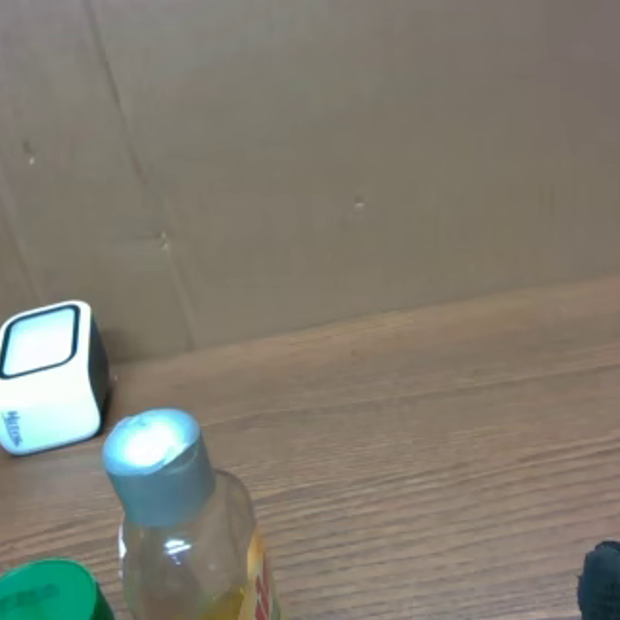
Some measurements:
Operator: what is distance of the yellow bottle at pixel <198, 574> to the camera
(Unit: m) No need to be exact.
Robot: 0.19 m
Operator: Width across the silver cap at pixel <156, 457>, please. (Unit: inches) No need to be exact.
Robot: 1 in
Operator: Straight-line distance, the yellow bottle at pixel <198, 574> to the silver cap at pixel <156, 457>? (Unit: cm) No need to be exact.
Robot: 4 cm
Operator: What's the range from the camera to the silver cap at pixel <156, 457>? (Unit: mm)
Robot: 183 mm
